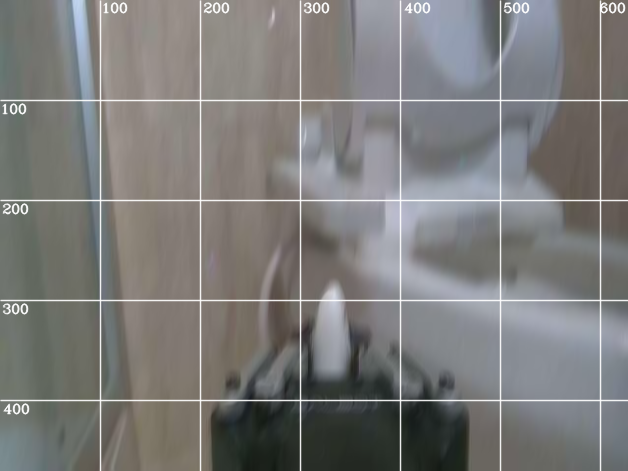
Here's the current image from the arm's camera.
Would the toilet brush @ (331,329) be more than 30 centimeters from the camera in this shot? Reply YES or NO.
NO.
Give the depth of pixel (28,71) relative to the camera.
About 56.2 centimeters.
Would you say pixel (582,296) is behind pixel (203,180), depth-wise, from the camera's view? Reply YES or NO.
NO.
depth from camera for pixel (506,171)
About 55.9 centimeters.
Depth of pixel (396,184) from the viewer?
About 50.3 centimeters.
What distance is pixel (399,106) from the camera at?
About 46.8 centimeters.
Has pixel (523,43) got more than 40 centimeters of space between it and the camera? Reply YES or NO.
YES.
